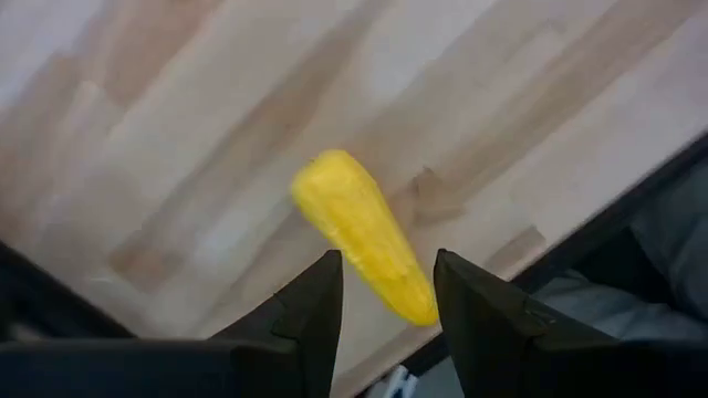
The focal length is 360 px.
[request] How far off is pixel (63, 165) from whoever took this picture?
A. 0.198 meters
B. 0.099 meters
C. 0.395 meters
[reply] A.
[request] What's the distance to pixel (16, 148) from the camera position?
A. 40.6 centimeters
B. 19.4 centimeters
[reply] B.
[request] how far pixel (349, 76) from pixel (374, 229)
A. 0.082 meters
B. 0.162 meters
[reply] A.
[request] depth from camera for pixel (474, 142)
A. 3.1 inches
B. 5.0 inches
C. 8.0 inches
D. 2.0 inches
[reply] C.
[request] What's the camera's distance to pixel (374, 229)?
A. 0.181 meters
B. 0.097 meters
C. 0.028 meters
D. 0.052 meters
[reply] A.
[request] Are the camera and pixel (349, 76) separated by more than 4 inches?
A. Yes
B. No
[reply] A.
